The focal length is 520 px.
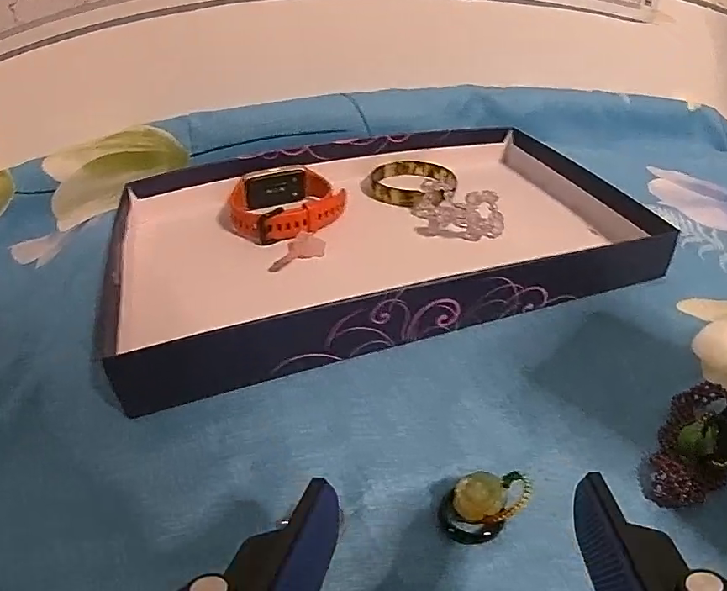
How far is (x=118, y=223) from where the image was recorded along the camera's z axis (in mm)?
275

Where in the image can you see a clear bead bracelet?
[464,217]

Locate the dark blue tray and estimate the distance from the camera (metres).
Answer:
[367,339], 0.216 metres

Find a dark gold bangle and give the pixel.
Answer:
[411, 183]

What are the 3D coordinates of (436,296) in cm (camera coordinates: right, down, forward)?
(3.0, 0.0, 21.4)

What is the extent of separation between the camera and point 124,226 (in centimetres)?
28.7

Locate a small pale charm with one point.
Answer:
[304, 250]

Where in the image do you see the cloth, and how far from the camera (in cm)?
(31, 486), 16.2 cm

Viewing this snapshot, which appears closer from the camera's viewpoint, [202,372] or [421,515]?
[421,515]

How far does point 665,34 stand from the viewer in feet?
1.575

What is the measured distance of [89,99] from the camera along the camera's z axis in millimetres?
358

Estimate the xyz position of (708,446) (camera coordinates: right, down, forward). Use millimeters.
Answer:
(126, 54, 153)

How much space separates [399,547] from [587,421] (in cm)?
9.1

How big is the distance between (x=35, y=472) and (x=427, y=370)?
0.170 m

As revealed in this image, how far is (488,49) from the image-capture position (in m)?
0.444

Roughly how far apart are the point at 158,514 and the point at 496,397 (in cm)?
13.6

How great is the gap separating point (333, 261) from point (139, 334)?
109 mm

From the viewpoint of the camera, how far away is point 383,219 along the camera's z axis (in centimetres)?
31.8

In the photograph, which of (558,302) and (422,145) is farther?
(422,145)

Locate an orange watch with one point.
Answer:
[283,204]

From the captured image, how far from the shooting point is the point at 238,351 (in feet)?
0.640

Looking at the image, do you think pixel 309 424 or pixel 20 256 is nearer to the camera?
pixel 309 424

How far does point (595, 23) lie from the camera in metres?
0.454
